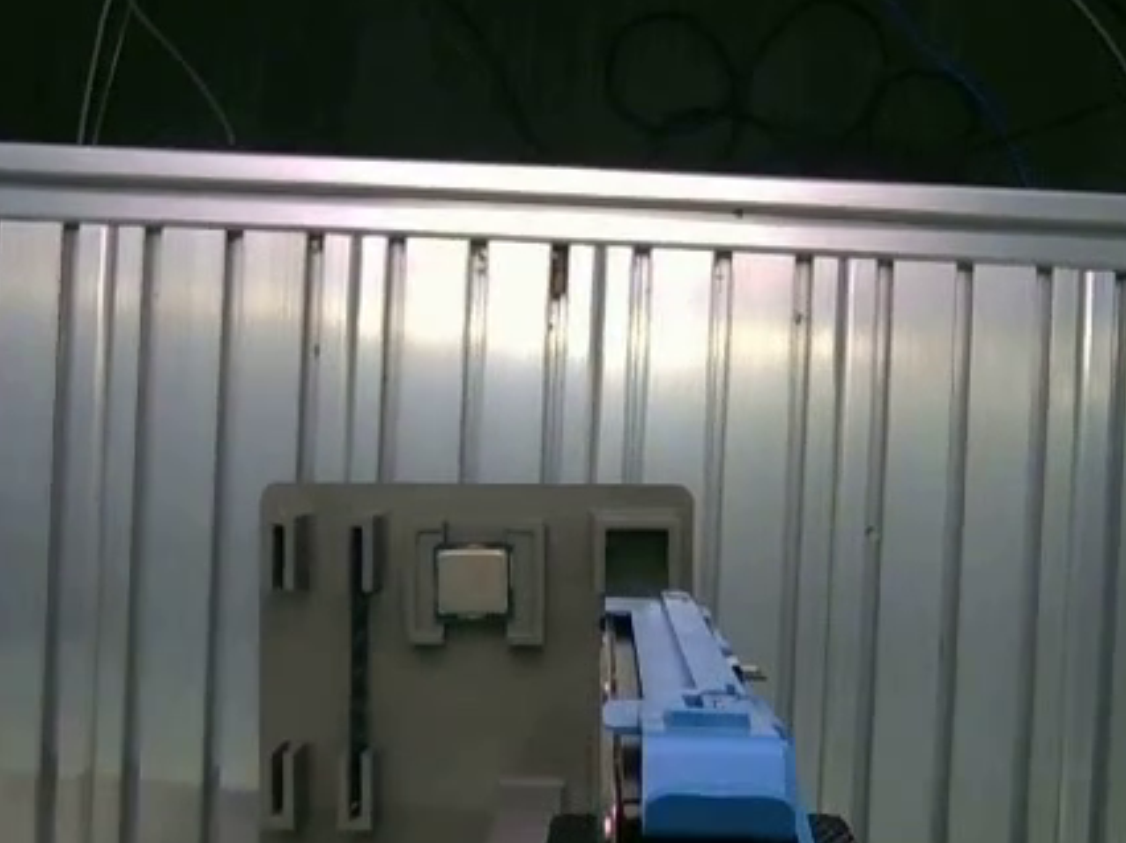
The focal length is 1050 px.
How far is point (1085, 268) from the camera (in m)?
0.517
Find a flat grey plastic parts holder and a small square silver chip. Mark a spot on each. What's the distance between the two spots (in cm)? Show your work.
Flat grey plastic parts holder: pixel (442, 733), depth ≈ 50.3 cm
Small square silver chip: pixel (474, 580), depth ≈ 49.1 cm
Gap in the image plane ≈ 7.7 cm
Depth gap = 50.3 - 49.1 = 1.2 cm
Distance = sqrt(gap in the image plane^2 + depth gap^2) = sqrt(7.7^2 + 1.2^2) = 7.8 cm
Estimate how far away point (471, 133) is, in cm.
133.4
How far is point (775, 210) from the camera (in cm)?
51.6
